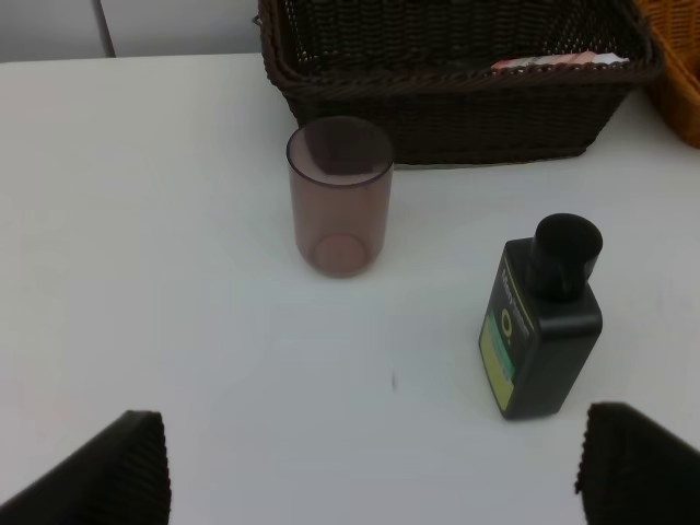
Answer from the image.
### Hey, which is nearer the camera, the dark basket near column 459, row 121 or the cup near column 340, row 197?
The cup, I think.

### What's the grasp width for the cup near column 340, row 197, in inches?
2.5 inches wide.

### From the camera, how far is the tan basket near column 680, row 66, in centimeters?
It's about 55.4 centimeters away.

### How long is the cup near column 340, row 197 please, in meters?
I'd say 0.109 meters.

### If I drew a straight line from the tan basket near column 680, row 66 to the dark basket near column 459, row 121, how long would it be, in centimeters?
About 20.6 centimeters, straight-line.

